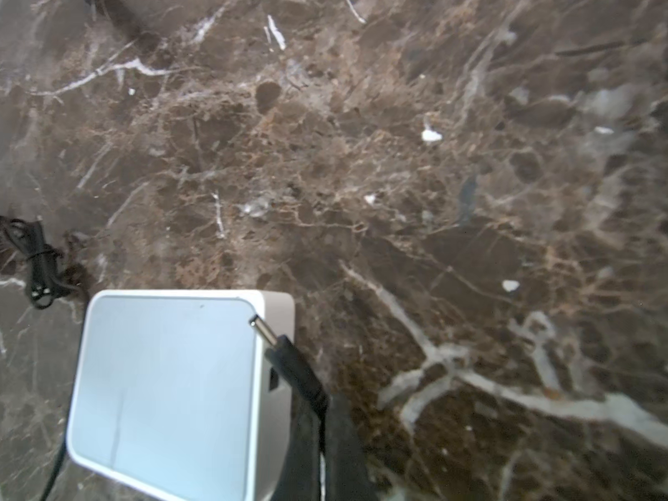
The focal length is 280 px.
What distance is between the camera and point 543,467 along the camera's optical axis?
81 mm

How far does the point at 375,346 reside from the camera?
0.335 ft

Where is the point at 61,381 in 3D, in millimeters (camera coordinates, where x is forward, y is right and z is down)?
(167, -168, 75)

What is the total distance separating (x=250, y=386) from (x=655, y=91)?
0.492ft

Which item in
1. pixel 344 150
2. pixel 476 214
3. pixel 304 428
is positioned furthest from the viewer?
pixel 344 150

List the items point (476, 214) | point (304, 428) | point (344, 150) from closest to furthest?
point (304, 428), point (476, 214), point (344, 150)

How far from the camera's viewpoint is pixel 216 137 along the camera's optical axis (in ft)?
0.50

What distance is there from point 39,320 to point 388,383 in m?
0.24

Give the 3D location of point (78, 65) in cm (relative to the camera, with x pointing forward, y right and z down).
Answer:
(22.9, -21.7, -14.7)

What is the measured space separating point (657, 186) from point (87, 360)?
0.22m

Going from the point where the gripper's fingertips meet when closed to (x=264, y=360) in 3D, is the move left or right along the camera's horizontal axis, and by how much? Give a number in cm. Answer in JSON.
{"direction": "left", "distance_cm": 1.9}

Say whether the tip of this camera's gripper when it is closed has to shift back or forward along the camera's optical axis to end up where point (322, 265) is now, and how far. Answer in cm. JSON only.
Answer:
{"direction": "forward", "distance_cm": 2.1}

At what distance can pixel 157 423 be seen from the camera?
0.347 feet

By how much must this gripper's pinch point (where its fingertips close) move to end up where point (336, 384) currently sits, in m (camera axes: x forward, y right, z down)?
(0.010, 0.005, -0.003)

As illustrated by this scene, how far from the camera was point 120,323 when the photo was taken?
12.2 centimetres

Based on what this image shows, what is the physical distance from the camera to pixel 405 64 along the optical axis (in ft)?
0.38

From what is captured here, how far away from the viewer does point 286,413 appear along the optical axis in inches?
3.96

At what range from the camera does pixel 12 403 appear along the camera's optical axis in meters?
0.18

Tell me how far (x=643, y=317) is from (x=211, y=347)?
0.13m

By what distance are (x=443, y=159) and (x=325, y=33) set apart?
8.6 centimetres

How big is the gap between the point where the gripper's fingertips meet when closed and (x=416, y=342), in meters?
0.04

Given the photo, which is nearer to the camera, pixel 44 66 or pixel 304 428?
pixel 304 428

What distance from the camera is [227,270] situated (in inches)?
5.24

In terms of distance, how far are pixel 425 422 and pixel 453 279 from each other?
1.76 inches

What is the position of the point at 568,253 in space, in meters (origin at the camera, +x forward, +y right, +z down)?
(0.087, 0.070, 0.001)

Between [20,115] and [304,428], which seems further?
[20,115]

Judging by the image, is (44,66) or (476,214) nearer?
(476,214)
